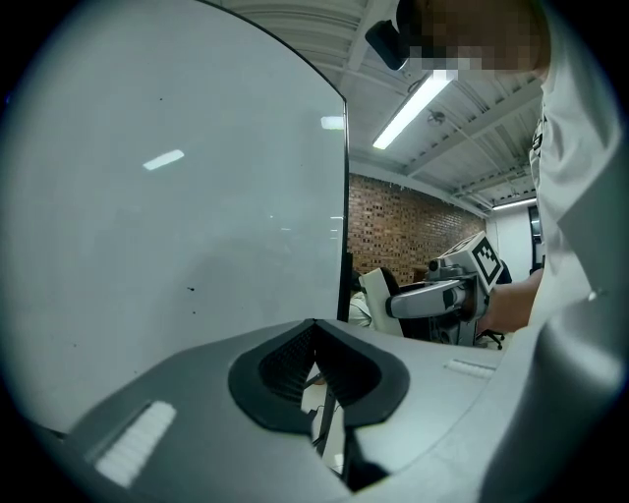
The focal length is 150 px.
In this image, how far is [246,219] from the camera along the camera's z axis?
0.644ft

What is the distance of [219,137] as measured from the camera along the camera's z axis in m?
0.16

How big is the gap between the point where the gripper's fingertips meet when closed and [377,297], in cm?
7.6

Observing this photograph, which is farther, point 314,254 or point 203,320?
point 314,254

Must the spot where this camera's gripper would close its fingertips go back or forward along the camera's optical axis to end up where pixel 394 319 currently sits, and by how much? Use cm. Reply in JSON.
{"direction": "forward", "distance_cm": 3.6}

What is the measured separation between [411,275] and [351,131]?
9.210ft

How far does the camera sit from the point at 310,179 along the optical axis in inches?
11.39

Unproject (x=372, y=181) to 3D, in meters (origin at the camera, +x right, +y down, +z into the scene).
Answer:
(1.087, -1.296, 2.537)

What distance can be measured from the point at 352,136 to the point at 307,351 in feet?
9.85

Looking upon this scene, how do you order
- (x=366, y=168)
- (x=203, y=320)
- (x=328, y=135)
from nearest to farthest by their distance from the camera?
(x=203, y=320)
(x=328, y=135)
(x=366, y=168)

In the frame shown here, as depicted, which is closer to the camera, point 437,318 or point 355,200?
point 437,318

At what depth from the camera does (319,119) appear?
0.32 metres

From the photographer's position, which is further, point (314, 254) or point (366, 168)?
point (366, 168)

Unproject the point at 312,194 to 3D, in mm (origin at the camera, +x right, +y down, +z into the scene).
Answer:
(-6, -116, 294)

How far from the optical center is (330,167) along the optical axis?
0.34 metres

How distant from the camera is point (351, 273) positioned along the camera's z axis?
1.264ft

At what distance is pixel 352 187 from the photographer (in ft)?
8.04

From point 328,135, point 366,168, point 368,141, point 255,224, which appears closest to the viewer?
point 255,224

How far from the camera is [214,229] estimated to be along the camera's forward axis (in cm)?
16.5

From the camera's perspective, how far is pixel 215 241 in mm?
167

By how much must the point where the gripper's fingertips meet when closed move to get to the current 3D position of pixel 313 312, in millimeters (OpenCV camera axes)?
(-12, 78, 184)

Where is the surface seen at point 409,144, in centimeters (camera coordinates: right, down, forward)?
(170.0, -190.3, 207.7)

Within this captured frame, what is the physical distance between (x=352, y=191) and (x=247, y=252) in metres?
2.58

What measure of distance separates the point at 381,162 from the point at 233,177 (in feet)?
10.85

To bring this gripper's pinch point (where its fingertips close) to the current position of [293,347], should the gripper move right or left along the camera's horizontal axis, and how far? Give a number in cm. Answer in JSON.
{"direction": "left", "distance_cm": 2.1}

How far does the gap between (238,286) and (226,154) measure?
186 millimetres

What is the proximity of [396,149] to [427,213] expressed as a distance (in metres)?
1.48
